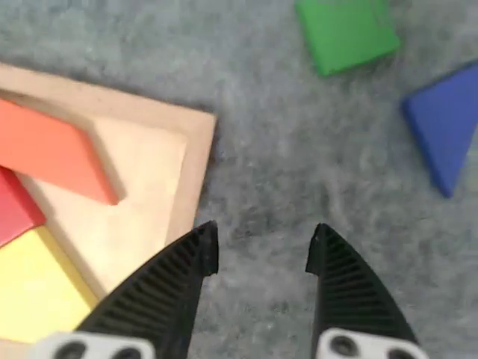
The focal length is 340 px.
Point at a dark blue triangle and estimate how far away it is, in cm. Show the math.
Location: (447, 123)
Edge pixels: (439, 79), (439, 191)
Apparent size = 191 - 79 = 112 px
Real size: about 5.0 cm
Depth = focal length * real size / apparent size = 340 * 5.0 / 112 = 15.2 cm
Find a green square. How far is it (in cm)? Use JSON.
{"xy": [347, 31], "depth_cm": 14.4}
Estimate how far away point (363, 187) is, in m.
0.156
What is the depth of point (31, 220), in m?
0.137
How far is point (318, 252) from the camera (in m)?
0.112
